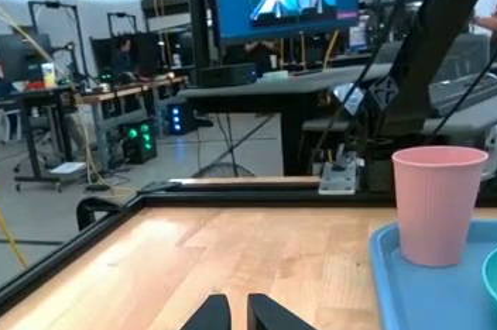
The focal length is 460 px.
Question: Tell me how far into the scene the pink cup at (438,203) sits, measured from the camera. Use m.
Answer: 0.430 m.

